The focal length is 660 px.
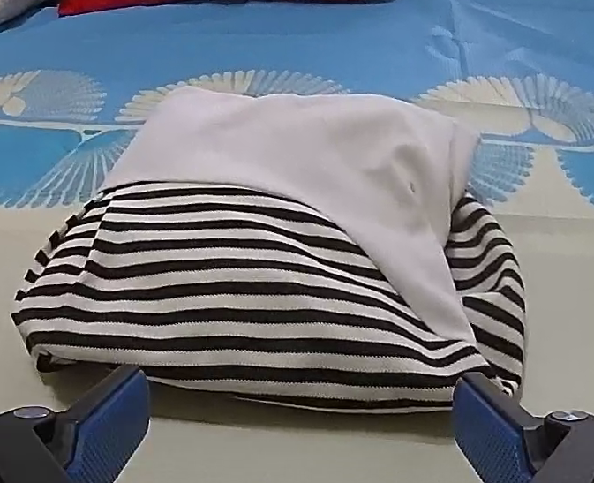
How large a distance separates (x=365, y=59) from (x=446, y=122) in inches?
13.25

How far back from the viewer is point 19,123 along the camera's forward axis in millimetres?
699

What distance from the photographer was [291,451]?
1.112 feet

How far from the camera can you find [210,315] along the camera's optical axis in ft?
1.16

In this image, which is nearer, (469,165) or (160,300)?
(160,300)

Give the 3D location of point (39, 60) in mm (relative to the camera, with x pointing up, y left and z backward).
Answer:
(256, 368, -870)

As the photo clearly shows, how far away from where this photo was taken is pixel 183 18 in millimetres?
963

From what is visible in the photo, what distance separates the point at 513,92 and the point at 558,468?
678mm

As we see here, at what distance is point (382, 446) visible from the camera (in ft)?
1.11

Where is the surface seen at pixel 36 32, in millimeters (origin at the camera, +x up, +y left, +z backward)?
(334, 419, -970)

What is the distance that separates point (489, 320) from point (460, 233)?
75mm

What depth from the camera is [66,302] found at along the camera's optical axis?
35.5cm

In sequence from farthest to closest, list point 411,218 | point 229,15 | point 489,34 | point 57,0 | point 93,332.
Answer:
1. point 57,0
2. point 229,15
3. point 489,34
4. point 411,218
5. point 93,332

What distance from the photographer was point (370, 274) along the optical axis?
382mm

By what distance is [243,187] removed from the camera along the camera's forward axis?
0.41 metres

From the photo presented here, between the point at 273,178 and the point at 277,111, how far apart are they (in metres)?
0.08

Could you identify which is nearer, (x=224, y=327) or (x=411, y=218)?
(x=224, y=327)

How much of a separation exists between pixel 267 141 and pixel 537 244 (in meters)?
0.21

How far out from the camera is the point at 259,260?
1.215ft

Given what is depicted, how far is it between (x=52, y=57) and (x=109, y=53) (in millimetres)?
86

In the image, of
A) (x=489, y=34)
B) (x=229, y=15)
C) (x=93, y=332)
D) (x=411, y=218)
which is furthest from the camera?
(x=229, y=15)

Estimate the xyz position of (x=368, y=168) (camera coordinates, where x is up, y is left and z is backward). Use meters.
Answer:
(0.049, -0.048, -0.442)

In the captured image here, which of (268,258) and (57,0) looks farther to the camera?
(57,0)
